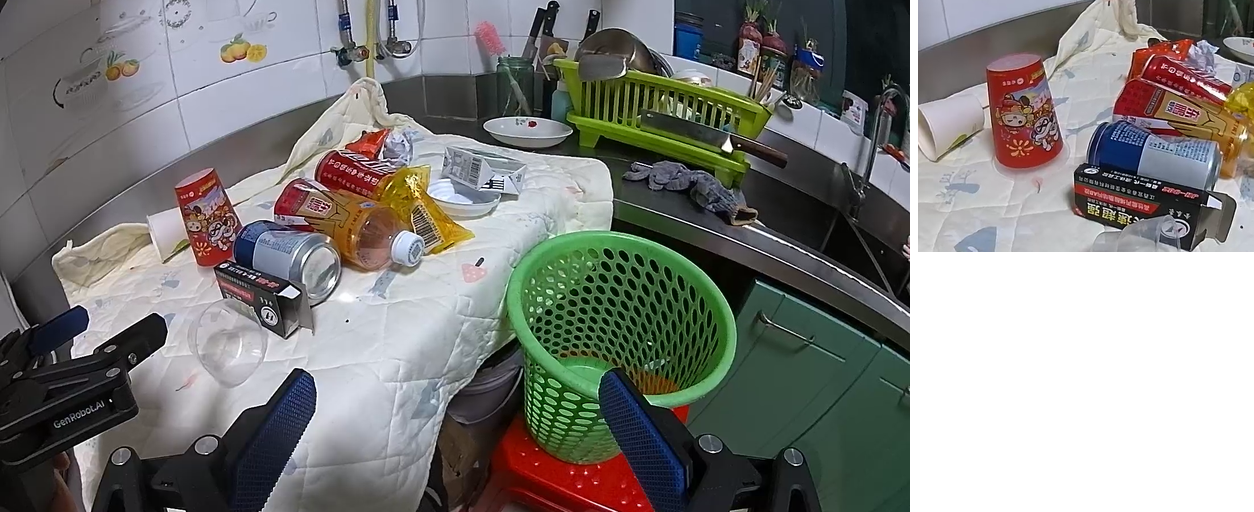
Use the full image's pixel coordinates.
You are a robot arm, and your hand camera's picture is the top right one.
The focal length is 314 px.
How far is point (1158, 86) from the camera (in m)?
0.32
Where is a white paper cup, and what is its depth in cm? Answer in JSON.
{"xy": [945, 127], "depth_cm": 33.7}
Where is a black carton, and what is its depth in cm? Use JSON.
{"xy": [1145, 207], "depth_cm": 24.1}
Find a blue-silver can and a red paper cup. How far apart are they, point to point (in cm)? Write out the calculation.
Blue-silver can: at (1155, 158), depth ≈ 24.9 cm
Red paper cup: at (1023, 118), depth ≈ 28.8 cm
Gap in the image plane ≈ 12.4 cm
Depth gap = 28.8 - 24.9 = 3.9 cm
Total distance = sqrt(gap in the image plane^2 + depth gap^2) = sqrt(12.4^2 + 3.9^2) = 13.0 cm
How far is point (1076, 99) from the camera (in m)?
0.47
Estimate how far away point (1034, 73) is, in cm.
27.6
